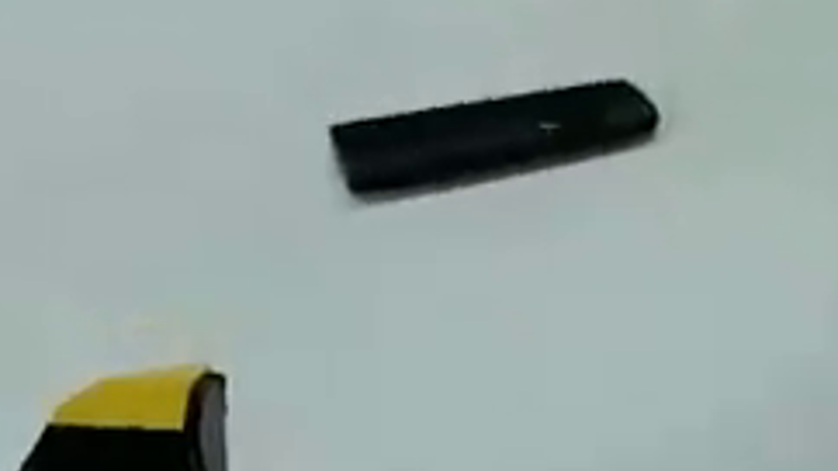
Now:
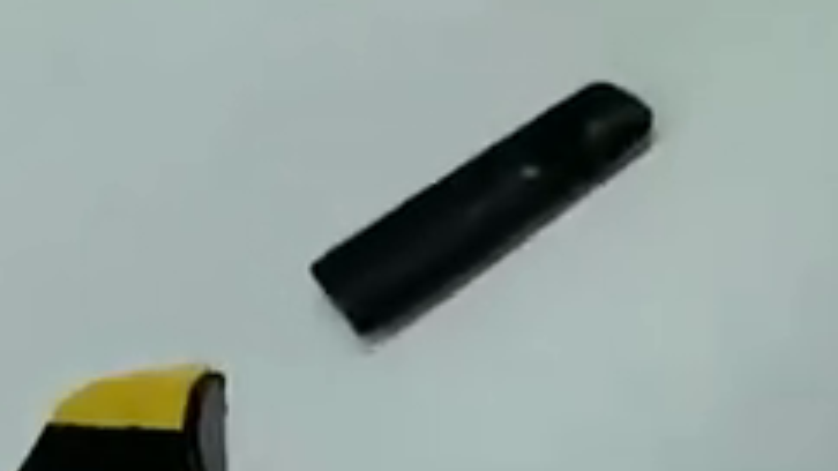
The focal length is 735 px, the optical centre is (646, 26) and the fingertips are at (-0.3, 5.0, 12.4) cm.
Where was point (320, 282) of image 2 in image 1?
[335, 141]
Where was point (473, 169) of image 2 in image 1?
[494, 106]
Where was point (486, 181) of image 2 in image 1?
[504, 120]
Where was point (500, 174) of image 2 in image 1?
[517, 119]
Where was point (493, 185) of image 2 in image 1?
[510, 124]
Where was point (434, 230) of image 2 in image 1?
[449, 140]
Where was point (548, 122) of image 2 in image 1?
[570, 96]
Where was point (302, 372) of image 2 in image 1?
[304, 220]
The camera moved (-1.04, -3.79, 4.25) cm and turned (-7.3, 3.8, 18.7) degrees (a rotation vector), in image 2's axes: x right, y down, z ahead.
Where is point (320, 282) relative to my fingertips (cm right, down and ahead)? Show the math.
In image 1: (335, 141)
Lens distortion: too large to triangulate
Depth: about 23.2 cm
Right of the camera: about -11.6 cm
Down from the camera: about 9.1 cm
From the fingertips = (right, down, depth) - fingertips = (-11.6, 9.1, 23.2) - (-0.3, 5.0, 12.4) = (-11.3, 4.1, 10.8) cm
Between the fingers? no
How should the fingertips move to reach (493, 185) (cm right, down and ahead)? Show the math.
In image 1: (510, 124)
Lens distortion: small
Corrected for the turn = (510, 124) rotated by (7.3, -3.8, -18.7) degrees = (485, 78)
Parallax in y = 78 - 185 = -107 px
Pixels from centre = 78 - 26 = 52 px
Depth = (focal length * move down - pixels from centre * move ahead) / parallax = (735 * (-3.79) - 52 * 4.25) / (-107) = (-2785.65 - 221) / (-107) = -3006.65 / (-107) = 28.1 cm
Right of the camera: about -6.0 cm
Down from the camera: about 6.3 cm
From the fingertips = (right, down, depth) - fingertips = (-6.0, 6.3, 28.1) - (-0.3, 5.0, 12.4) = (-5.7, 1.3, 15.7) cm
Between the fingers? no
